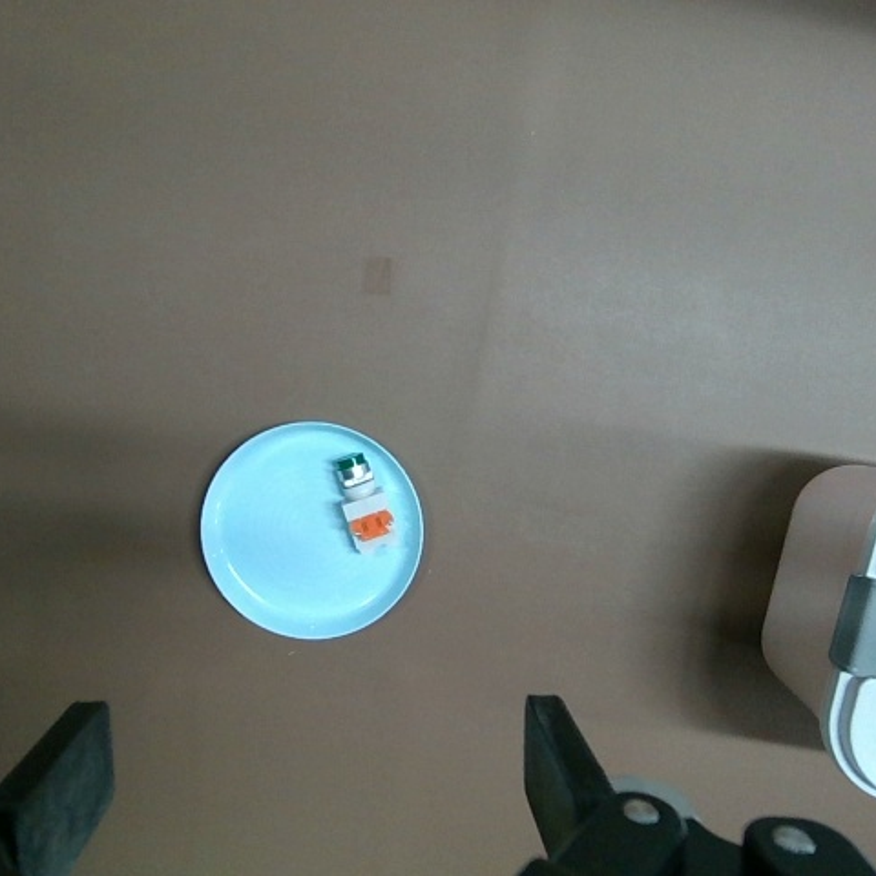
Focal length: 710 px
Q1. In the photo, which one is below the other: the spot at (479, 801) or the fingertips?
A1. The spot at (479, 801).

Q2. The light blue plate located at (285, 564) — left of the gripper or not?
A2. Yes.

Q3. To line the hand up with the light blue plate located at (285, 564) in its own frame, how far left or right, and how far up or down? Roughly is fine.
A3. Left: 6cm, then down: 8cm.

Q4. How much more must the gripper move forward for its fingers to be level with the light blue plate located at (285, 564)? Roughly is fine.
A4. 43cm.

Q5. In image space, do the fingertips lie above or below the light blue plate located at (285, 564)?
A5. Below.

